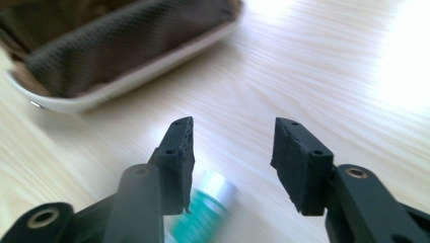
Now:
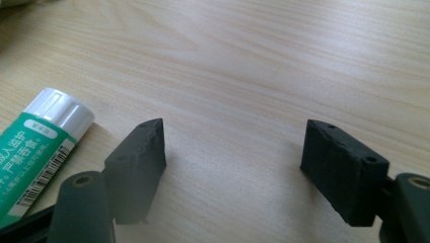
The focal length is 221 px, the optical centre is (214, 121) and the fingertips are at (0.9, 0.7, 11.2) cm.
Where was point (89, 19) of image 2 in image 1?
[216, 93]
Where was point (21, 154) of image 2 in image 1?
[204, 227]
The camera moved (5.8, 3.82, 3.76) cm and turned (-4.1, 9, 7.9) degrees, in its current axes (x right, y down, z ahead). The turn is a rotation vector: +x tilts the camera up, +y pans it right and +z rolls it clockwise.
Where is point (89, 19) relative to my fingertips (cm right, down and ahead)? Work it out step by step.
Same point in image 1: (216, 93)
Lens distortion: small
Without the rotation = (216, 93) rotated by (4.1, -9, -7.9) degrees = (176, 79)
Parallax in x = 176 - 89 = 87 px
Pixels from centre = 176 - 214 = -38 px
Depth = (focal length * move right - pixels from centre * move ahead) / parallax = (221 * 5.8 - (-38) * 3.76) / 87 = (1281.8 - (-142.88)) / 87 = 1424.68 / 87 = 16.4 cm
Right of the camera = (x - centre x) * depth / focal length = (89 - 214) * 16.4 / 221 = -9.3 cm
Down from the camera = (y - centre y) * depth / focal length = (19 - 121) * 16.4 / 221 = -7.6 cm
From the fingertips = (right, down, depth) - fingertips = (-9.3, -7.6, 16.4) - (0.9, 0.7, 11.2) = (-10.2, -8.3, 5.2) cm
Is that point where the fingertips would close? no
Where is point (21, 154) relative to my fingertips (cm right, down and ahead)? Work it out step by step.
Same point in image 1: (204, 227)
Lens distortion: small
Without the rotation = (204, 227) rotated by (4.1, -9, -7.9) degrees = (183, 212)
Parallax in x = 183 - 21 = 162 px
Pixels from centre = 183 - 214 = -31 px
Depth = (focal length * move right - pixels from centre * move ahead) / parallax = (221 * 5.8 - (-31) * 3.76) / 162 = (1281.8 - (-116.56)) / 162 = 1398.36 / 162 = 8.6 cm
Right of the camera = (x - centre x) * depth / focal length = (21 - 214) * 8.6 / 221 = -7.5 cm
Down from the camera = (y - centre y) * depth / focal length = (154 - 121) * 8.6 / 221 = 1.3 cm
From the fingertips = (right, down, depth) - fingertips = (-7.5, 1.3, 8.6) - (0.9, 0.7, 11.2) = (-8.4, 0.6, -2.6) cm
Is that point where the fingertips would close? no
